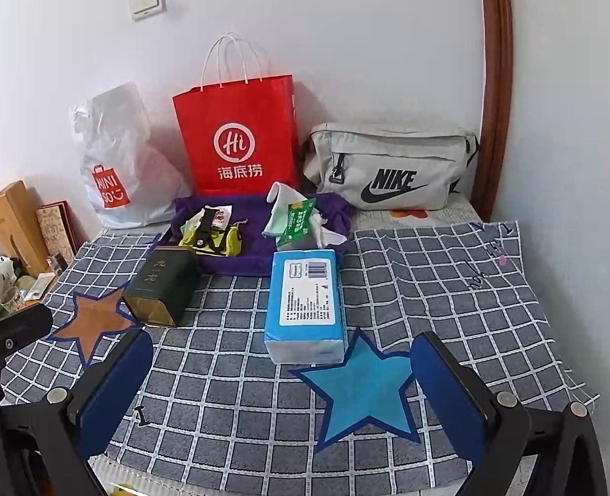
Prompt: Is the spot at pixel 181,30 at a shallower depth than the spot at pixel 209,421?
Response: no

Prompt: the depth at the spot at pixel 266,253 (cm)?
Response: The spot at pixel 266,253 is at a depth of 53.1cm.

Prompt: Distance of the spot at pixel 235,176 from the lens (cm)?
Response: The distance between the lens and the spot at pixel 235,176 is 62.2cm.

